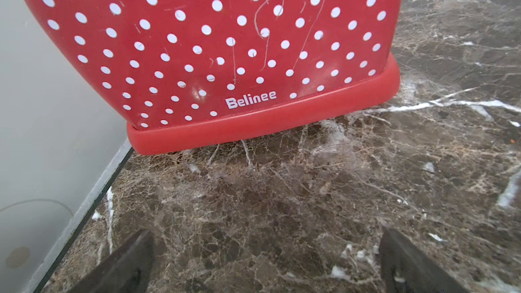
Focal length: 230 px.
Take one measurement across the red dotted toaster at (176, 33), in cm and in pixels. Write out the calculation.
True span ≈ 23.6 cm
Endpoints: (45, 33), (394, 33)
Span in pixels = 394 - 45 = 349 px
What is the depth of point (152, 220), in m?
0.202
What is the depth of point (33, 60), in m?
0.234
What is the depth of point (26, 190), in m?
0.230
